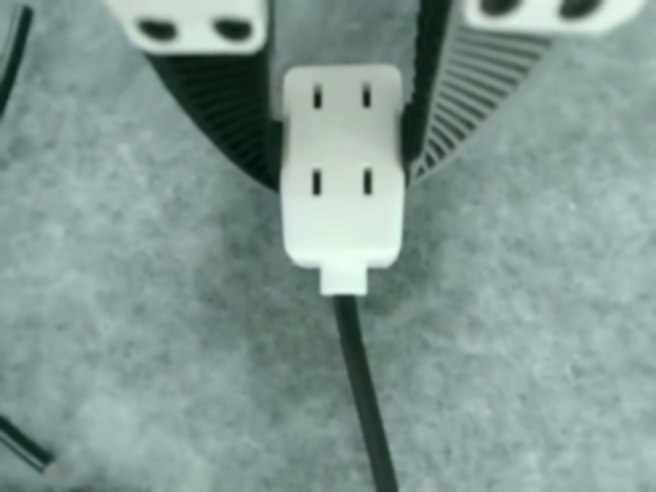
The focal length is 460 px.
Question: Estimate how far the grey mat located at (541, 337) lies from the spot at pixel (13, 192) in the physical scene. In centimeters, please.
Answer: ~17.1 centimetres

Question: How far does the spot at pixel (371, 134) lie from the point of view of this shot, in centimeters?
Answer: ~11.7 centimetres

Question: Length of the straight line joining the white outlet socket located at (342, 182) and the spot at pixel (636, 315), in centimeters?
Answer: ~8.7 centimetres

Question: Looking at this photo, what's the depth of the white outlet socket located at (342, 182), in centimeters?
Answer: ~11.6 centimetres

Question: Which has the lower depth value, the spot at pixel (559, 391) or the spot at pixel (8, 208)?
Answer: The spot at pixel (559, 391)

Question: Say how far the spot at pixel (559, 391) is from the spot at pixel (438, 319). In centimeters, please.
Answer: ~3.6 centimetres

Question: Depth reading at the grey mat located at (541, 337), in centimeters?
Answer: ~12.7 centimetres

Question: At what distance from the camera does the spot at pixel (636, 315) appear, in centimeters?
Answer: ~12.5 centimetres

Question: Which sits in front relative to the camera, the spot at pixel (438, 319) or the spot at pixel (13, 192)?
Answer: The spot at pixel (438, 319)

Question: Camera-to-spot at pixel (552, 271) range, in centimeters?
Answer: ~13.0 centimetres

